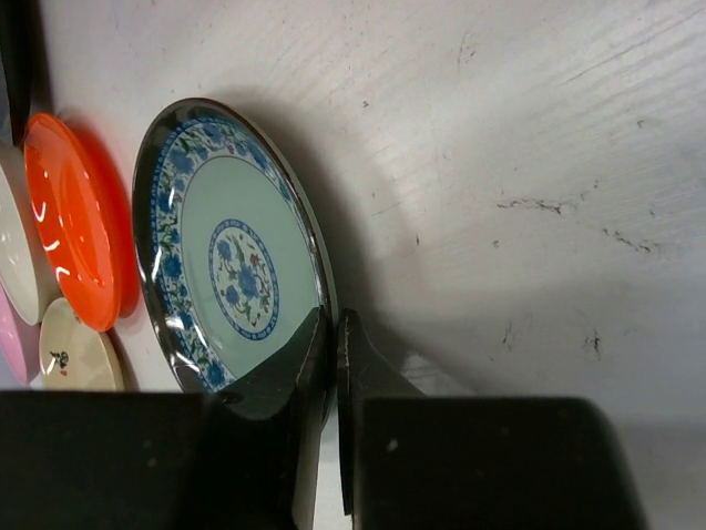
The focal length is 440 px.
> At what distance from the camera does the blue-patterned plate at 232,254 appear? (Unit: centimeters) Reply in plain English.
Looks like 17.4 cm.
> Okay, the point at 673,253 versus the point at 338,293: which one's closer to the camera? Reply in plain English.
The point at 673,253 is nearer.
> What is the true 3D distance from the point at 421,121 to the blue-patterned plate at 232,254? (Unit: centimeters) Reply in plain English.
It's about 9.7 cm.
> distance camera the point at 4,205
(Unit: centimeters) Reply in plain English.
44.5 cm from the camera.
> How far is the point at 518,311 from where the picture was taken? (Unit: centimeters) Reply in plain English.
It's about 10.7 cm away.
